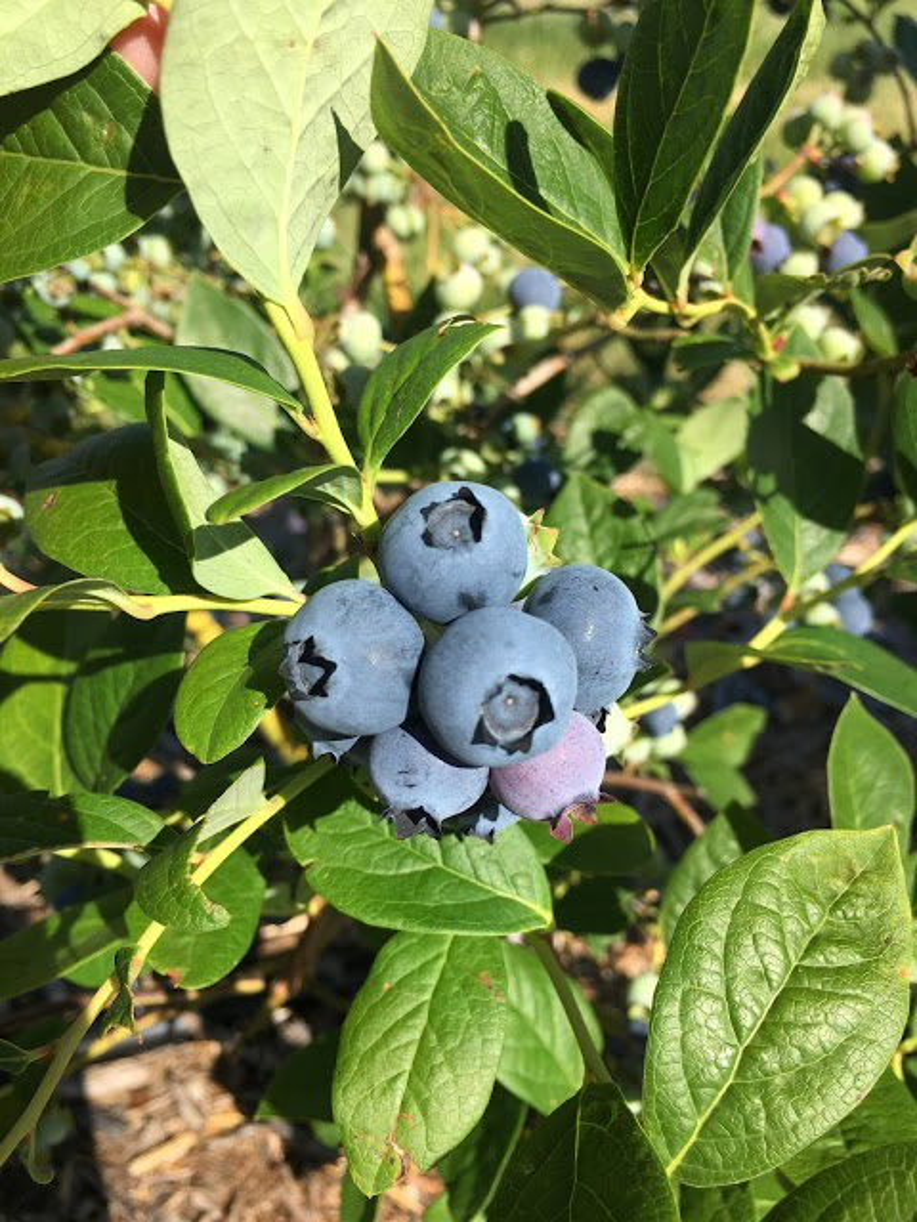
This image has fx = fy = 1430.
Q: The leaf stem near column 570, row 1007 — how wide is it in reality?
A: About 0.2 cm across.
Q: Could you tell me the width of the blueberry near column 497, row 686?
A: Something like 1.6 cm.
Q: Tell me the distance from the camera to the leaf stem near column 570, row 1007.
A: Depth: 19.3 cm.
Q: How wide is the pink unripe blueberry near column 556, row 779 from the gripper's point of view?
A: Around 1.2 cm across.
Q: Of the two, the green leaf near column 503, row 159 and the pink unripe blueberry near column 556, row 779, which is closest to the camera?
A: Looks like the pink unripe blueberry.
